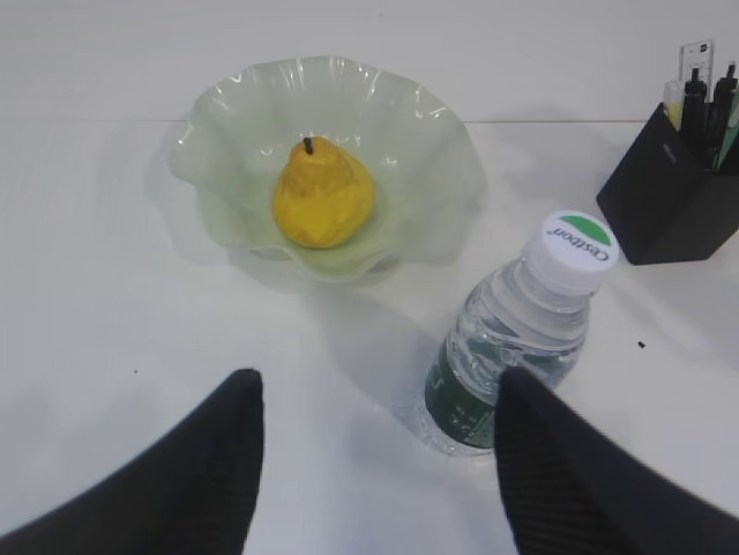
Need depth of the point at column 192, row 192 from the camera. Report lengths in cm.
43.4 centimetres
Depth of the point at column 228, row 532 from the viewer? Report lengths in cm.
9.5 centimetres
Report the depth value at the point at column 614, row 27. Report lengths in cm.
66.8 centimetres
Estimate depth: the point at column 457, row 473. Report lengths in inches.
13.2 inches
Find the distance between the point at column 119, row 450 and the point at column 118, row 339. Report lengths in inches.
2.8 inches
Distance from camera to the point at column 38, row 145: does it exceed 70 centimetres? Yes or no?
no
